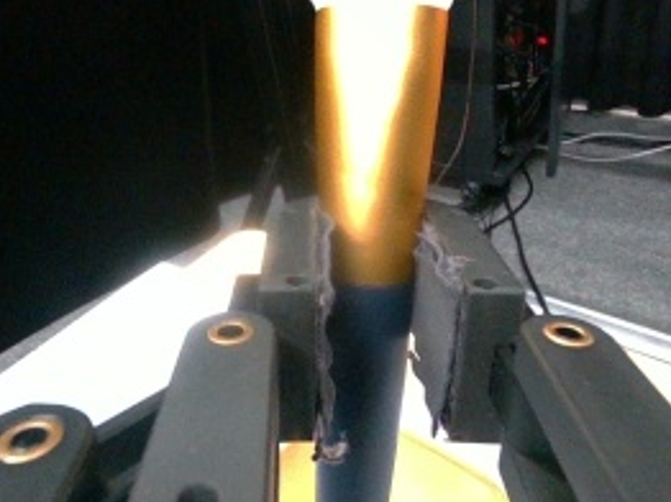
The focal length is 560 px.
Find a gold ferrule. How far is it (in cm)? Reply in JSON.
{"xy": [377, 39], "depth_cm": 8.3}
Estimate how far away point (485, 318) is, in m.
0.075
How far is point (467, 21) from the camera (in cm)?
134.4
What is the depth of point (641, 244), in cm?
136.5
